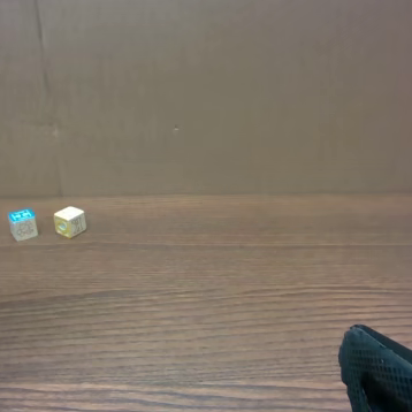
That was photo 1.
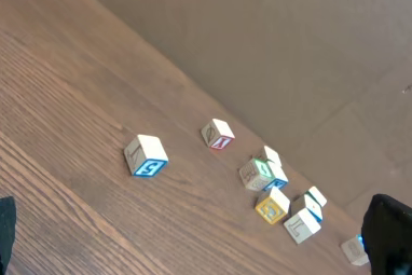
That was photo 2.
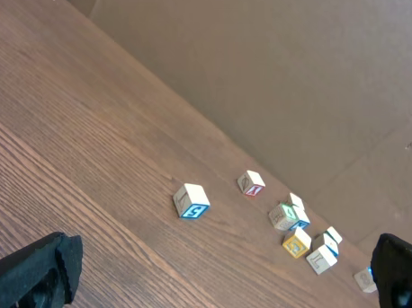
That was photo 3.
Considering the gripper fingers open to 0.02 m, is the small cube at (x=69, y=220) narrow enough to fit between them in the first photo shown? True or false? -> false
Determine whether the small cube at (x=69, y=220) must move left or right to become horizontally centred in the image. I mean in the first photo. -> right
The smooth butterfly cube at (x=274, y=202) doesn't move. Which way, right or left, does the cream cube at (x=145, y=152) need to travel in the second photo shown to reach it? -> right
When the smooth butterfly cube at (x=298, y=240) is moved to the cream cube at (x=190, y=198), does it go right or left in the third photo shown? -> left
